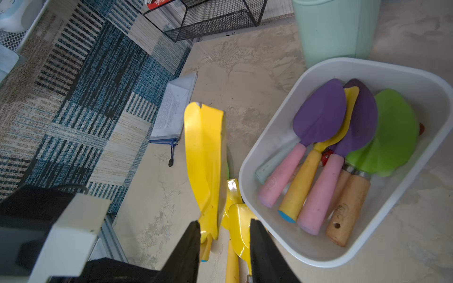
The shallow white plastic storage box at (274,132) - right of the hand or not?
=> yes
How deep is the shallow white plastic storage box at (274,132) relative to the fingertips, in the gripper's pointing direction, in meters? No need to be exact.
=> approximately 0.19 meters
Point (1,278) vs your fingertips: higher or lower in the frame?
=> lower
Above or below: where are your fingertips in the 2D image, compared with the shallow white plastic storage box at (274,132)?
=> below
